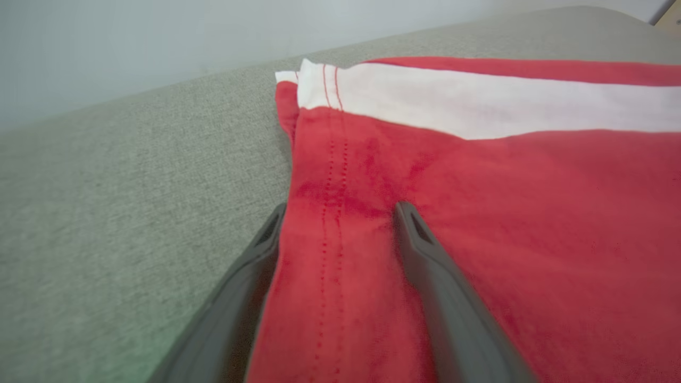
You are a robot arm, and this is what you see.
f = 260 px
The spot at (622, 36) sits 19.3 cm from the camera.
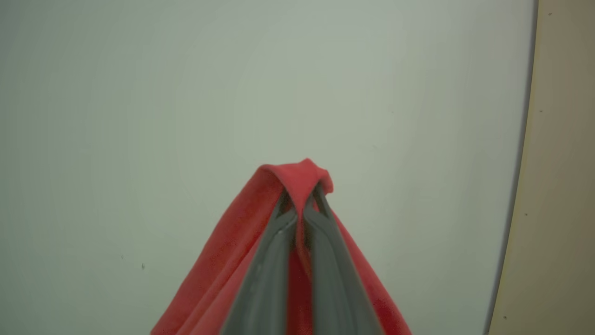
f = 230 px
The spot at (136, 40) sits 32.5 cm from the camera.
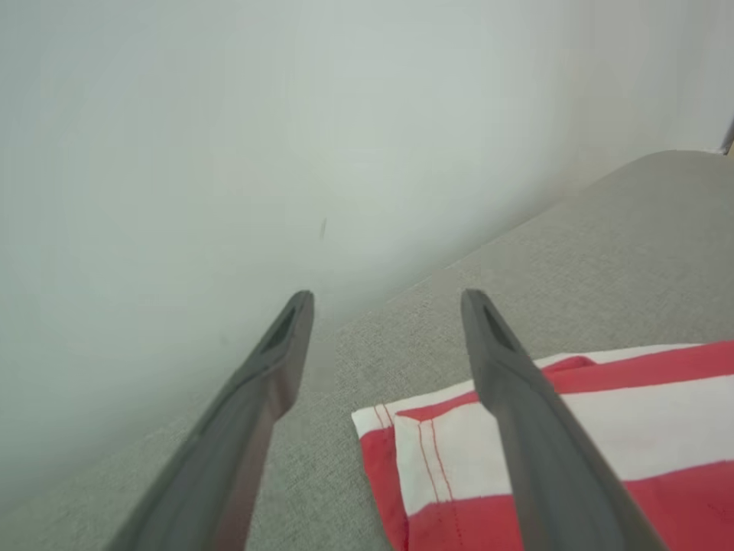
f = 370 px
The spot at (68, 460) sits 32.8 cm from the camera.
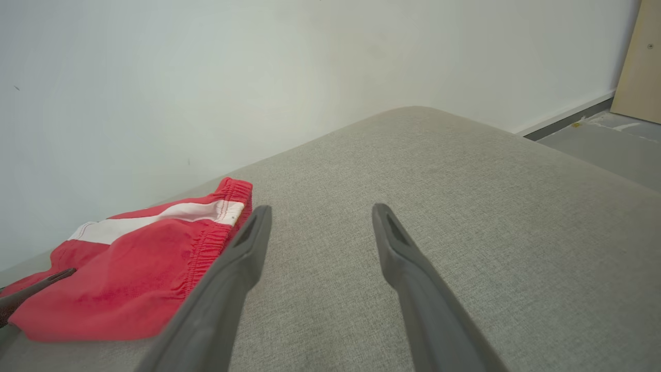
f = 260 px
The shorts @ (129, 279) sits 20.8 cm from the camera.
